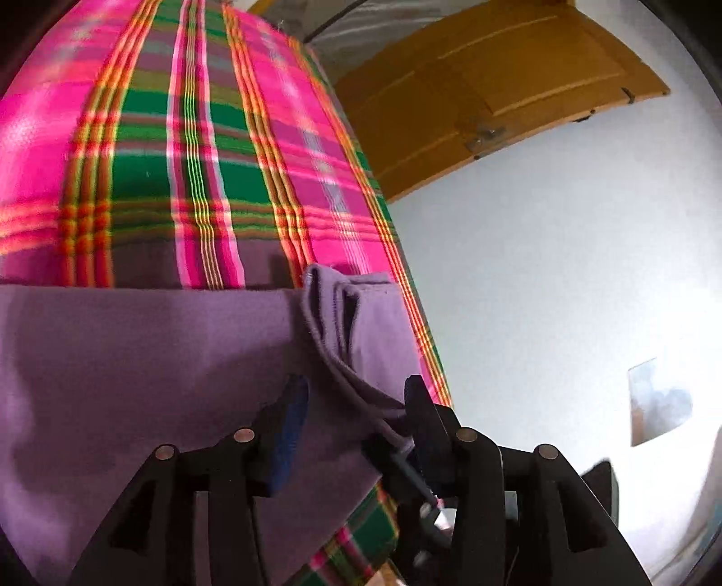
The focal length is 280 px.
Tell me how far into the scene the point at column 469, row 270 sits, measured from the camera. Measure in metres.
1.17 metres.
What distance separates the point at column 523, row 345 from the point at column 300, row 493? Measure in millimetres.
1192 millimetres.
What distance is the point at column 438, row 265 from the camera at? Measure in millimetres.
1253 millimetres.
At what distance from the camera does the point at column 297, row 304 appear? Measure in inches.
6 inches.
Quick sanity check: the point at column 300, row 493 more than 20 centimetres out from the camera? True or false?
False.
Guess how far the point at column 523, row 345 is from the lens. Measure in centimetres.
105 centimetres.
